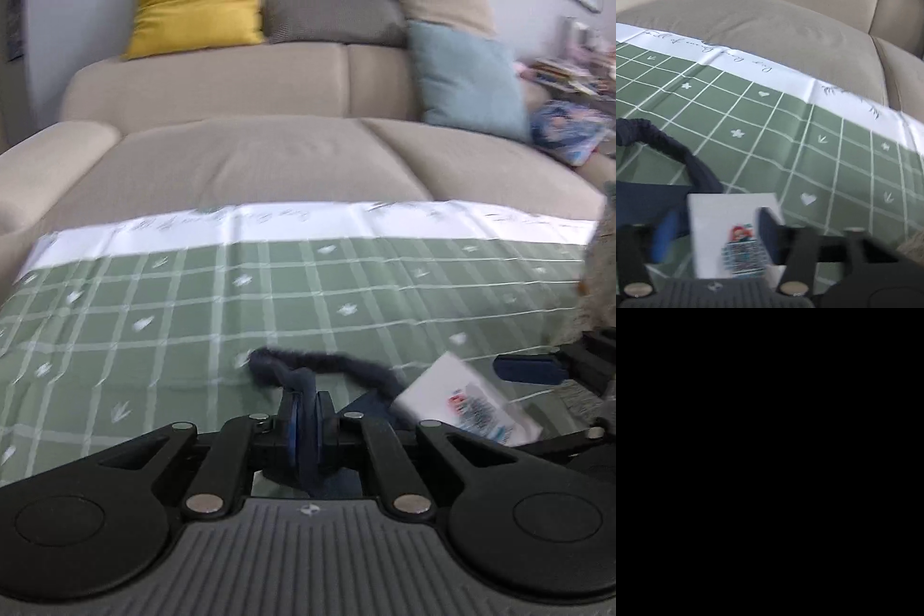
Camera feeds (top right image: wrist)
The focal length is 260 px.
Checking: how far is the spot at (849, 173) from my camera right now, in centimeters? Somewhere near 28.5 centimeters.
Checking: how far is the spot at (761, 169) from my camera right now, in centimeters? Somewhere near 25.4 centimeters.
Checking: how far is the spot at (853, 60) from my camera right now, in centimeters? Somewhere near 57.4 centimeters.
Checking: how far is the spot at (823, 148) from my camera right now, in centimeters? Somewhere near 30.4 centimeters.
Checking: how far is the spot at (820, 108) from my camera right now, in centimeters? Somewhere near 36.9 centimeters.
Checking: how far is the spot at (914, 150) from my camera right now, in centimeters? Somewhere near 36.5 centimeters.
